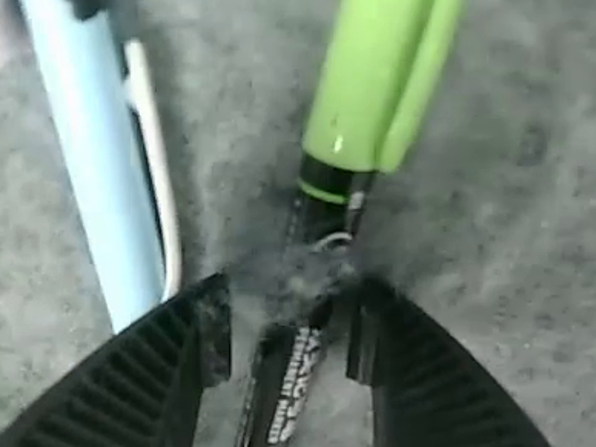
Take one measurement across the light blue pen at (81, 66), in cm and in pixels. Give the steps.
Real size ≈ 1.5 cm
Opposite edges: (41, 78), (143, 49)
Apparent size = √((143 − 41)² + (78 − 49)²) = 106 px
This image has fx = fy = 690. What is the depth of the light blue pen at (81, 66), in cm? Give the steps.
Distance = focal length × real size / apparent size = 690 × 1.5 / 106 = 9.8 cm
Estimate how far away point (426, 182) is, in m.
0.111
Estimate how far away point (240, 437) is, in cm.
13.2
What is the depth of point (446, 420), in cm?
9.4
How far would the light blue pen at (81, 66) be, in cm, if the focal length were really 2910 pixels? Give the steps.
Distance = focal length × real size / apparent size = 2910 × 1.5 / 106 = 41.2 cm
